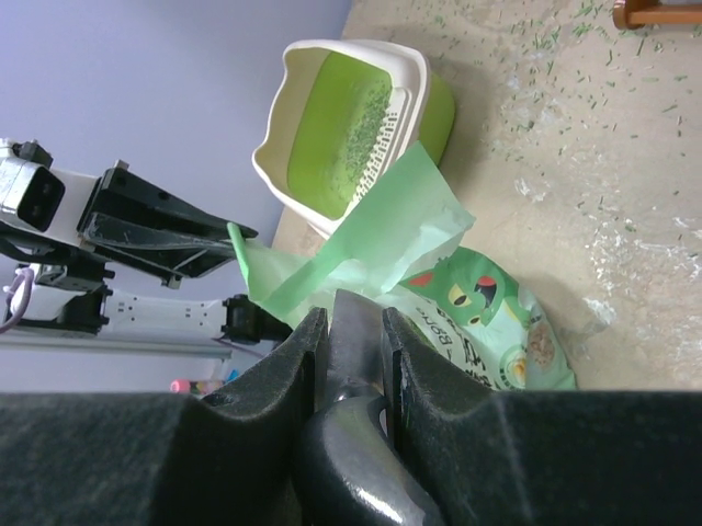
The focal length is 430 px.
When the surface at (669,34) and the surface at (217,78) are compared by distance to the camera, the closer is the surface at (669,34).
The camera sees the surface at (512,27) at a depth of 20.3 inches.
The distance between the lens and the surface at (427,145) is 21.6 inches.
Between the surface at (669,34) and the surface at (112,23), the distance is 34.0 inches.
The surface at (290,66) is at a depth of 28.5 inches.
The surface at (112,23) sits 30.7 inches from the camera.
